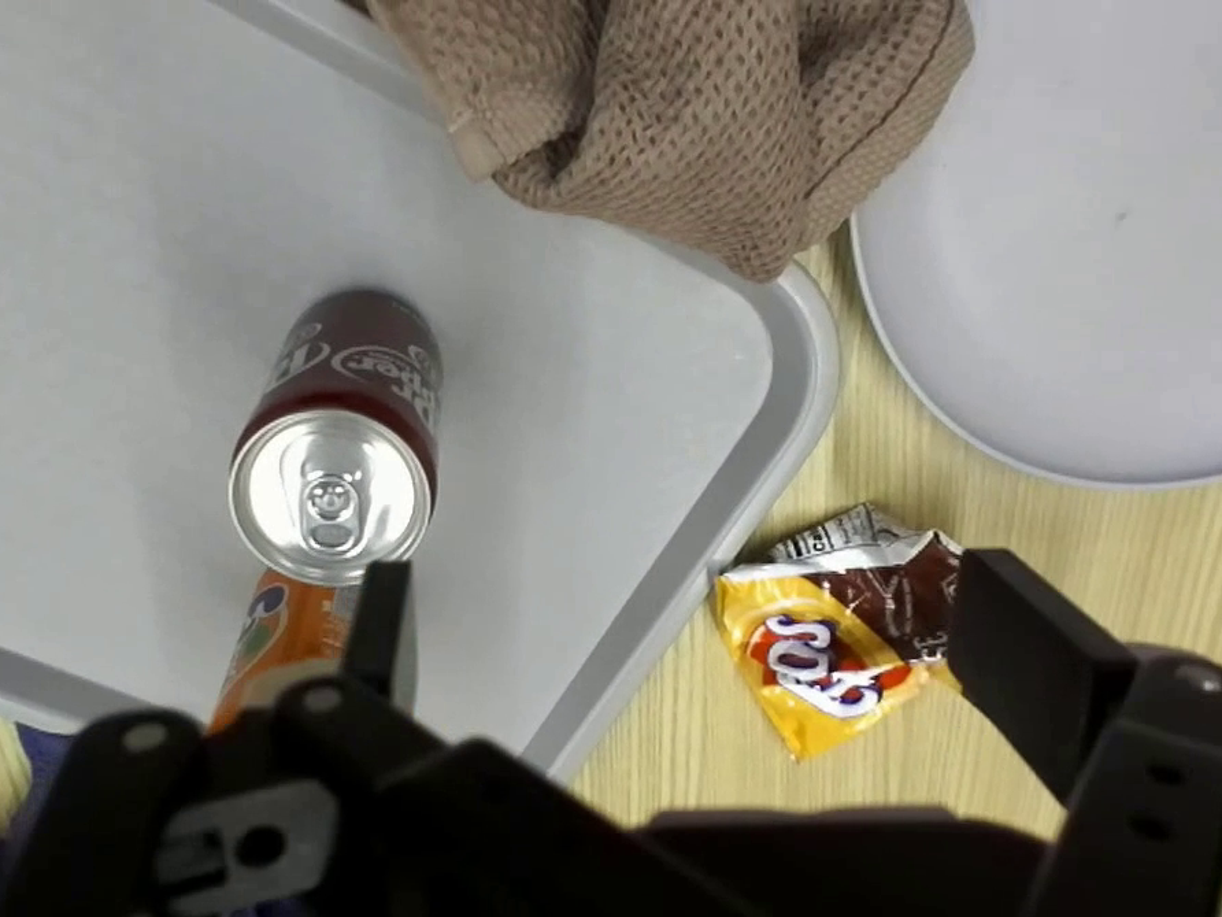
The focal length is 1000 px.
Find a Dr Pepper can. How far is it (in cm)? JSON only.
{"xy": [332, 491], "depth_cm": 26.1}
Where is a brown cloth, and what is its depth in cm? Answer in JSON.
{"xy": [703, 121], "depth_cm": 24.9}
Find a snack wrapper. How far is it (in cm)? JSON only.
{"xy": [832, 614], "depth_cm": 39.0}
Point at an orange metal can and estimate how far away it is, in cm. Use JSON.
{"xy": [302, 632], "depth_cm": 34.0}
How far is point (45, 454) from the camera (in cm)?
37.3
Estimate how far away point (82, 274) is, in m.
0.34
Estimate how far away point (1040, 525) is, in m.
0.41
